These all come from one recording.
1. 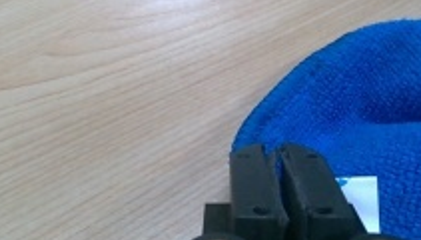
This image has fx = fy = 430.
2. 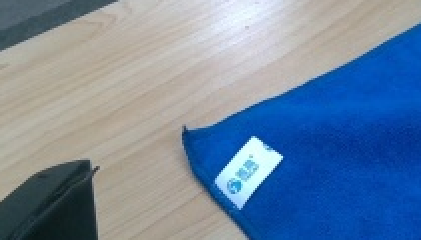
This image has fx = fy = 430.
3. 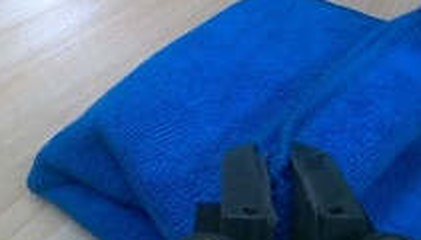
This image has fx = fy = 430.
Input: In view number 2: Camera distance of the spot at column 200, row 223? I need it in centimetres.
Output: 21.5
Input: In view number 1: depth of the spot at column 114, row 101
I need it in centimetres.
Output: 15.7
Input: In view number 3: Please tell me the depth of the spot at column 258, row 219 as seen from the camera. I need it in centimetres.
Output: 7.6
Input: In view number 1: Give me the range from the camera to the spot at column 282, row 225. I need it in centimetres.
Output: 7.8
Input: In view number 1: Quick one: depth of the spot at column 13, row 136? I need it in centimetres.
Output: 14.7
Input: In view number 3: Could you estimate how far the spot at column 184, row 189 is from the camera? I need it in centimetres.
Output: 13.1
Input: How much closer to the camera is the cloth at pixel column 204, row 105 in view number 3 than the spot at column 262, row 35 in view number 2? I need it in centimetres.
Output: 13.6
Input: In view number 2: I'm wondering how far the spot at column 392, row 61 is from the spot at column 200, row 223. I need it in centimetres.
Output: 16.4
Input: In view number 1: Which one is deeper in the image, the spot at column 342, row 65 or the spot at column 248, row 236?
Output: spot at column 342, row 65
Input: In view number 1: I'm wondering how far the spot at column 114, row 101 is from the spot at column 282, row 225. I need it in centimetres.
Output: 9.6
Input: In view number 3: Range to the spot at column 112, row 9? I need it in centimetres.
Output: 24.7
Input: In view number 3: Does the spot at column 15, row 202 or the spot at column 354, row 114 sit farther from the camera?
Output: spot at column 15, row 202
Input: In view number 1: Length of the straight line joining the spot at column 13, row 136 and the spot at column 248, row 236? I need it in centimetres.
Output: 10.2
